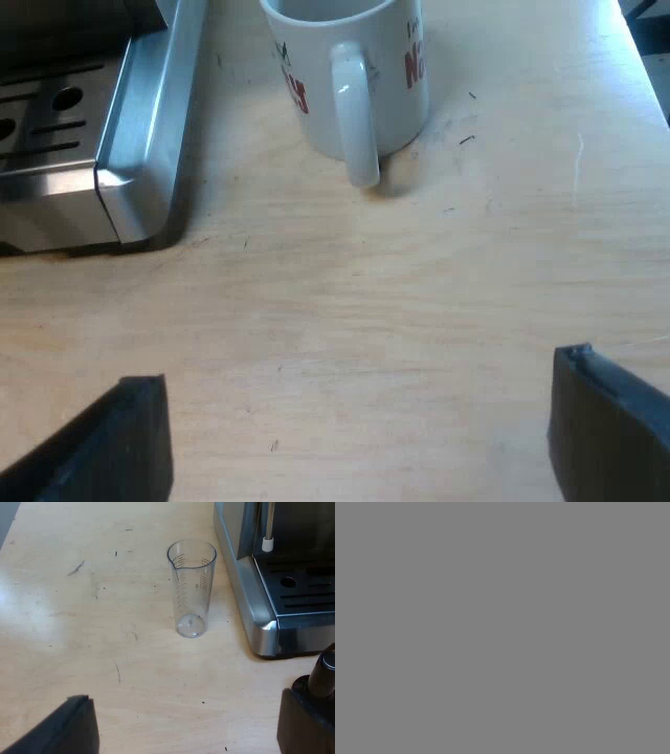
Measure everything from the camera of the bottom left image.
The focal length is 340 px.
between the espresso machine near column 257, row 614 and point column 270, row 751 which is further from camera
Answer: It would be the espresso machine near column 257, row 614.
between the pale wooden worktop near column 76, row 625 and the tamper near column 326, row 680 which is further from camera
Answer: It would be the pale wooden worktop.
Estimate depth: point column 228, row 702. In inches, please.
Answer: Roughly 14.4 in.
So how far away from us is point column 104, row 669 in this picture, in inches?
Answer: 15.8 in from the camera.
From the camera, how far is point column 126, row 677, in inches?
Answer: 15.5 in, roughly.
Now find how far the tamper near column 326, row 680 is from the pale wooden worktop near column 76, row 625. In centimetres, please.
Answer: Best guess: 30.2 cm.
